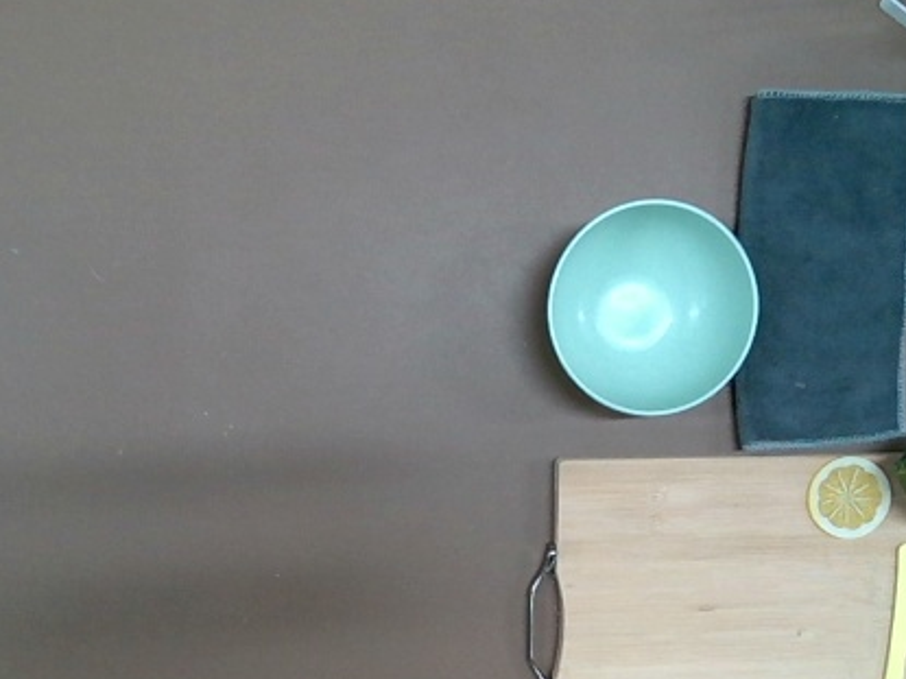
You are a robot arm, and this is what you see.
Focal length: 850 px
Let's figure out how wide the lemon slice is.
0.057 m
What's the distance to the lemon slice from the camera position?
0.583 m
